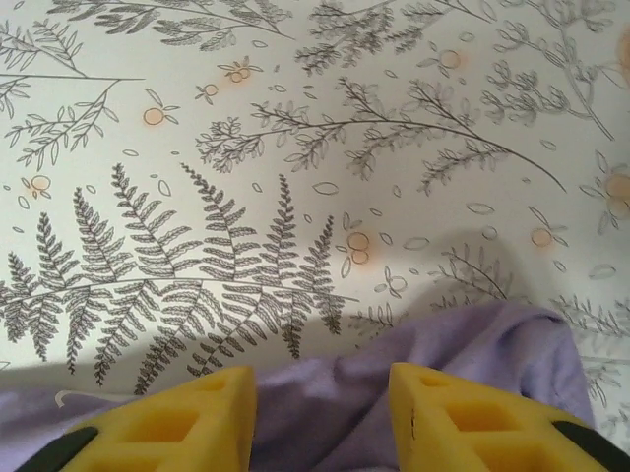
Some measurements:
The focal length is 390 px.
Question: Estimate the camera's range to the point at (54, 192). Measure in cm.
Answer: 16 centimetres

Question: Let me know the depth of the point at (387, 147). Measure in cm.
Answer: 17 centimetres

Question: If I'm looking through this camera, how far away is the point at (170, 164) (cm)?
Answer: 17 centimetres

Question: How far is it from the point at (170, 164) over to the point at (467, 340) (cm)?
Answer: 14 centimetres

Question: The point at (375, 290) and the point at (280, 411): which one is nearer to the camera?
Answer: the point at (280, 411)

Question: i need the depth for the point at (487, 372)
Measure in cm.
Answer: 13 centimetres

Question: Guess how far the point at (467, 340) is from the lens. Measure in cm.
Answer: 14 centimetres

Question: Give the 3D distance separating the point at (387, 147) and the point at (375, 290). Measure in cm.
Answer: 6 centimetres

